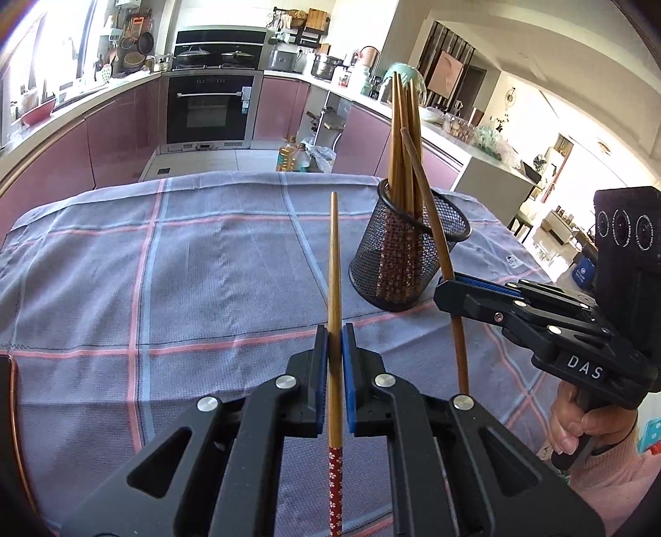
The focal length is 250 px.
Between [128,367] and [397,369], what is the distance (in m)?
0.209

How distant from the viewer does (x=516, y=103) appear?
3.142 metres

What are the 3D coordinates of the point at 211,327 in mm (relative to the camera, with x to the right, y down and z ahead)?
(-92, 46, 173)

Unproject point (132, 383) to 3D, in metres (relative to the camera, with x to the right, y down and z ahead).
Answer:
(-0.138, 0.080, 0.120)

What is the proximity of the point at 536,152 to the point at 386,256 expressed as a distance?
6413mm

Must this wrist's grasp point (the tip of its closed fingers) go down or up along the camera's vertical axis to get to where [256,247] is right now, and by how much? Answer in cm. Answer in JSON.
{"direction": "up", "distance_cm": 5.5}

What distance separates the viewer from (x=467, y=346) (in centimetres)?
22.3

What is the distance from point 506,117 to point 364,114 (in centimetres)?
437.8

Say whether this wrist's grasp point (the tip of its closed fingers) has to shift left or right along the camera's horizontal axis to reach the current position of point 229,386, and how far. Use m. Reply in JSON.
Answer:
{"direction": "left", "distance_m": 0.069}

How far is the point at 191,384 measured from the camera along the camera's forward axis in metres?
0.139

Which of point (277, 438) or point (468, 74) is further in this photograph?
point (468, 74)

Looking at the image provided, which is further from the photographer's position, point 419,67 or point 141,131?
point 419,67

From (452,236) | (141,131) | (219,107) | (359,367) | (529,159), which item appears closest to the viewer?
(359,367)

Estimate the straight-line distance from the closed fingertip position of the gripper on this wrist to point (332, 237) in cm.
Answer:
6.8

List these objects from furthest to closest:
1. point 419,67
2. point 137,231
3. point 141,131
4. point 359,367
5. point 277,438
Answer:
1. point 419,67
2. point 141,131
3. point 137,231
4. point 359,367
5. point 277,438

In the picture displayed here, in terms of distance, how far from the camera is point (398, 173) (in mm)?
210

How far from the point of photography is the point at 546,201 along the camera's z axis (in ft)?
12.313

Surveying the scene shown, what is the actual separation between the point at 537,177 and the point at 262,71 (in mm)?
2907

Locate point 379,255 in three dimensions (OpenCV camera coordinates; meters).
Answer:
(0.039, -0.011, 0.216)

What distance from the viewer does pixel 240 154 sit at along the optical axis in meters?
2.040

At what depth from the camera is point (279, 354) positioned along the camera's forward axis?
0.176 m

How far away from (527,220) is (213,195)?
228.1 cm

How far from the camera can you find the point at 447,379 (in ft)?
0.635

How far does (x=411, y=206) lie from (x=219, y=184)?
23.7cm

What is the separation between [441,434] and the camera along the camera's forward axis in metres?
0.063

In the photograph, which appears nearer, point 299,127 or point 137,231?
point 137,231

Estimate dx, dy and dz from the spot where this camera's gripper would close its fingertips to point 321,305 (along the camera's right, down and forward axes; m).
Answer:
(-0.010, -0.001, 0.089)
